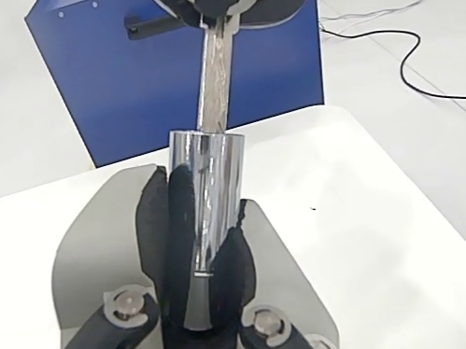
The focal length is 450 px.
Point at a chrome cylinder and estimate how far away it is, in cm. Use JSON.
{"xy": [213, 157], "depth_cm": 10.9}
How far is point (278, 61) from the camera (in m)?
0.681
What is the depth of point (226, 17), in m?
0.106
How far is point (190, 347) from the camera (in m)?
0.107
